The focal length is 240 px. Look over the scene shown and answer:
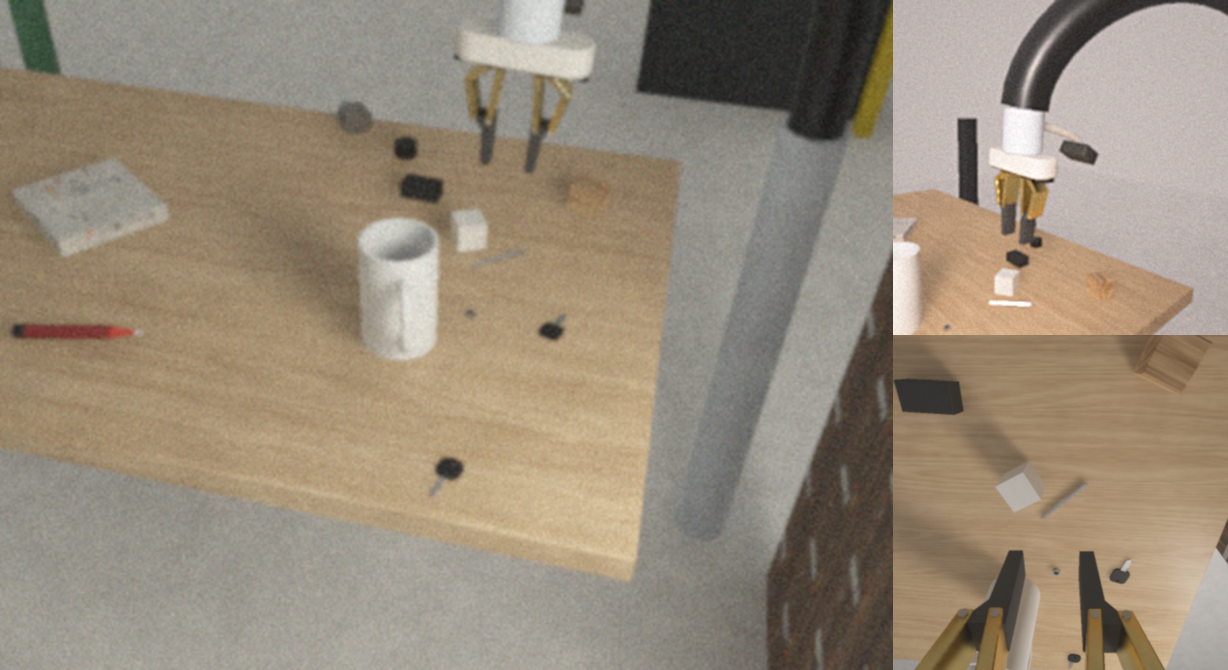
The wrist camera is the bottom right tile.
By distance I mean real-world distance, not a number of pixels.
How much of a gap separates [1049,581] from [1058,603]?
0.047 m

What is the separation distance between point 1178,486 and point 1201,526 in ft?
0.201

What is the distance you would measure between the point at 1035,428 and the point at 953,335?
0.097 metres

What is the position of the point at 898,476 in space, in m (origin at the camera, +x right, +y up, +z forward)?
(-0.179, 0.029, 0.267)

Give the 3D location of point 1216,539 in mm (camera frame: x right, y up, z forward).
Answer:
(180, -43, 276)

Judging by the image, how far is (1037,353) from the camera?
199 millimetres

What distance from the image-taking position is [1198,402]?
0.207m

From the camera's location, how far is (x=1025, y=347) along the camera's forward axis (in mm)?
198

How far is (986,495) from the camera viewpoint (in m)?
0.270

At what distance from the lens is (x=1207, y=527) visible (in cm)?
26.8

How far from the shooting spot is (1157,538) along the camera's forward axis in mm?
281

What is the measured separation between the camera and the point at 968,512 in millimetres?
284

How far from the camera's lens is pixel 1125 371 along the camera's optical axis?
0.657ft

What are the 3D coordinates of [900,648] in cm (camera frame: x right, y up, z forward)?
(-29.9, -27.3, 44.9)

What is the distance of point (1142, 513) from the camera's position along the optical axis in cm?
26.6
